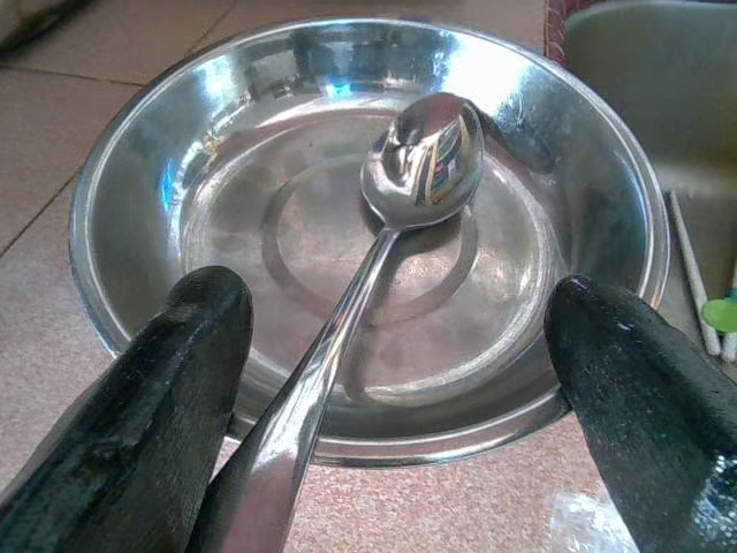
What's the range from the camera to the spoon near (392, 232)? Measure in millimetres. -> From the viewpoint of this photo, the spoon near (392, 232) is 155 millimetres away.
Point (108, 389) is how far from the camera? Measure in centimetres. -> The depth of point (108, 389) is 6 centimetres.
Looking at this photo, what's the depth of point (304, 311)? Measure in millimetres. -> The camera sees point (304, 311) at a depth of 145 millimetres.
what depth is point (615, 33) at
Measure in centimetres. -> Point (615, 33) lies at roughly 31 centimetres from the camera.
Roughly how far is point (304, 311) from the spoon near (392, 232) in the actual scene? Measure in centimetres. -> The distance of point (304, 311) from the spoon near (392, 232) is about 4 centimetres.
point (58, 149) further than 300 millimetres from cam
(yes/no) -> no
